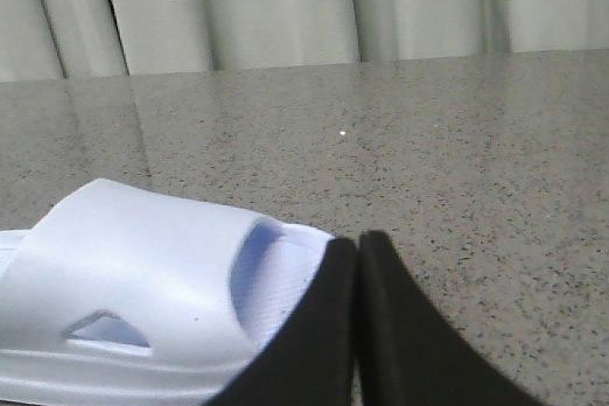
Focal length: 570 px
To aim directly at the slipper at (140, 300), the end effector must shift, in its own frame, down.
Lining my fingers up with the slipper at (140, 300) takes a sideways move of 3.0 in left.
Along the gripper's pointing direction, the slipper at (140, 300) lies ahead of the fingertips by 2.8 in.
